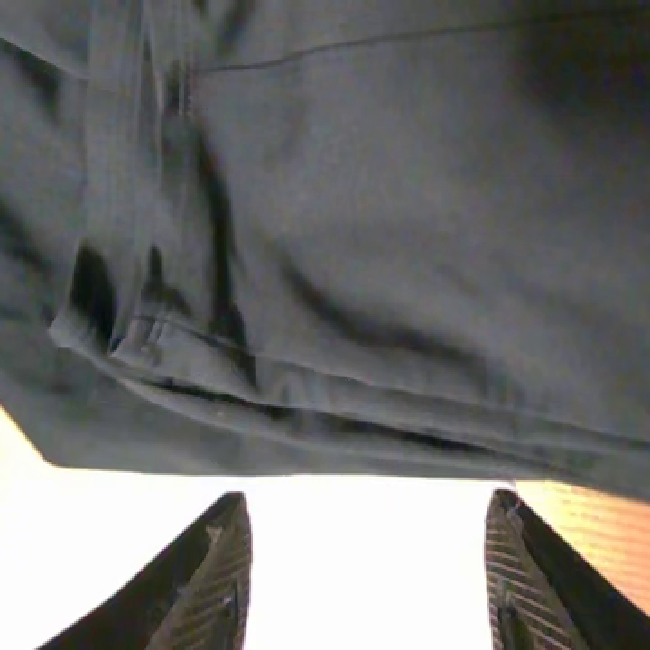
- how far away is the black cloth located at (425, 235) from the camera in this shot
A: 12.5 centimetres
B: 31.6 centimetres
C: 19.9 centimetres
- C
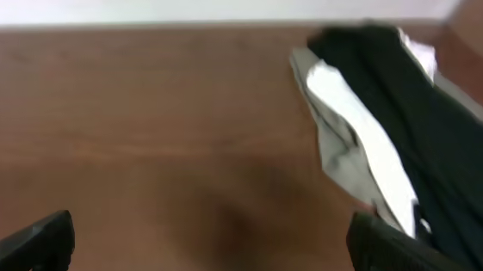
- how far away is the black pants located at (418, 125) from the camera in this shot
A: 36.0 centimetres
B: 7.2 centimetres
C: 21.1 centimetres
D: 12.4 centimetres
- A
